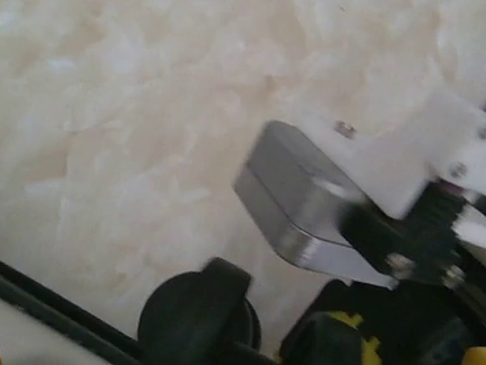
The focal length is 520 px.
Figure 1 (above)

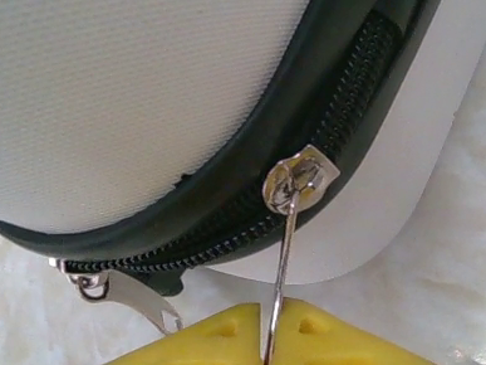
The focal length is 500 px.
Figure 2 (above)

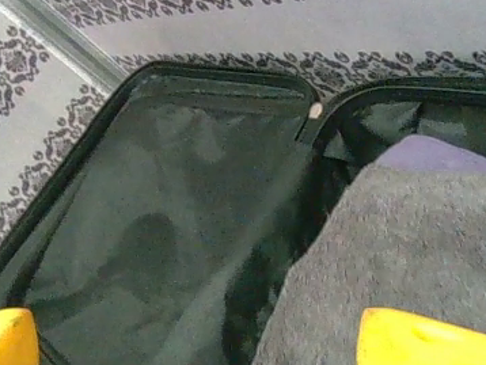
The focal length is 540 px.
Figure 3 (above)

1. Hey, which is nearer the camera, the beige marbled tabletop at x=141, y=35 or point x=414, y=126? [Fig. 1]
point x=414, y=126
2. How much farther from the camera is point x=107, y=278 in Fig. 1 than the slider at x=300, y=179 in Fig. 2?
20.8 centimeters
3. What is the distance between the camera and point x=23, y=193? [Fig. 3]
around 73.6 centimeters
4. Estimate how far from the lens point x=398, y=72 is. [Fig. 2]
around 10.0 centimeters
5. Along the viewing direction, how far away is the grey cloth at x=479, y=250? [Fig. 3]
around 27.3 centimeters
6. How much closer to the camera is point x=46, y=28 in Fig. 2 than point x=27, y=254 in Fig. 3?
54.5 centimeters
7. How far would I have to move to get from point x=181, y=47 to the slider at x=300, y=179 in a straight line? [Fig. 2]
around 3.6 centimeters
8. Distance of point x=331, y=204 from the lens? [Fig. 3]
around 43.1 centimeters
